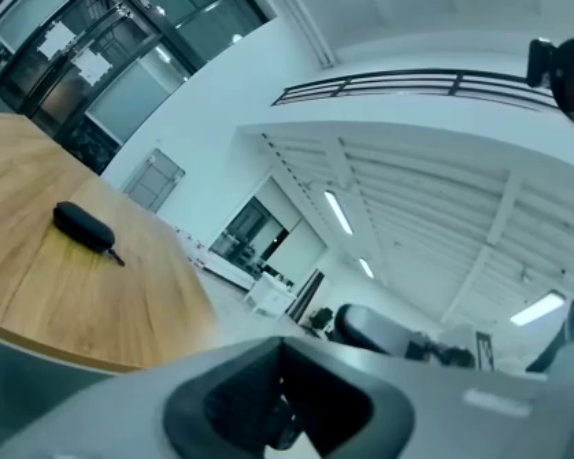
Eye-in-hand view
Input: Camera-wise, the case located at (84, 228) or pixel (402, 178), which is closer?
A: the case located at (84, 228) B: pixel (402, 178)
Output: A: the case located at (84, 228)
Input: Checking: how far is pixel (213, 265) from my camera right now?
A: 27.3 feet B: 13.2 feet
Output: B: 13.2 feet
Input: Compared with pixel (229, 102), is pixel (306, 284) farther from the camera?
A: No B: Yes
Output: B: Yes
